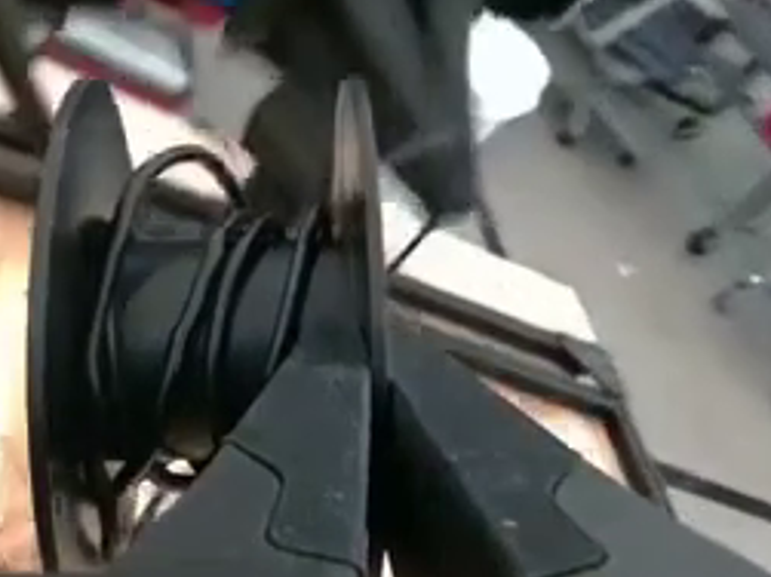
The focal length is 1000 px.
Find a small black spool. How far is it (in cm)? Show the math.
Position in the image: (173, 299)
Edges: (29, 326), (376, 326)
Span in pixels = 376 - 29 = 347 px
Actual span ≈ 3.8 cm
Distance = focal length × actual span / span in pixels = 1000 × 3.8 / 347 = 11.0 cm
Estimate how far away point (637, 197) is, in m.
3.620
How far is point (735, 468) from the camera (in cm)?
257.2
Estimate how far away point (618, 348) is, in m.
2.714
